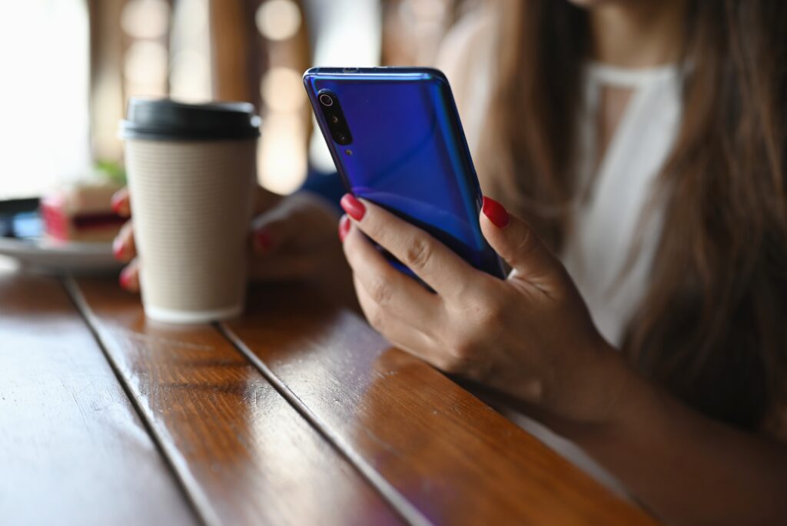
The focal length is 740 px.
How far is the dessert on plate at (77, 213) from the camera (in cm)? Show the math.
Edges: (42, 218), (125, 218)
True size across the view ≈ 11.0 cm
Size in the image = 125 - 42 = 83 px
Distance = focal length · true size / size in the image = 740 · 11.0 / 83 = 98.1 cm
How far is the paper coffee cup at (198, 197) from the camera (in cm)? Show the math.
Edges: (187, 102), (187, 323)
True size across the view ≈ 21.2 cm
Size in the image = 323 - 102 = 221 px
Distance = focal length · true size / size in the image = 740 · 21.2 / 221 = 71.0 cm
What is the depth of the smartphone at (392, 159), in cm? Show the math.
Edges: (307, 70), (503, 277)
True size across the view ≈ 21.7 cm
Size in the image = √((503 - 307)² + (277 - 70)²) = 285 px
Distance = focal length · true size / size in the image = 740 · 21.7 / 285 = 56.3 cm
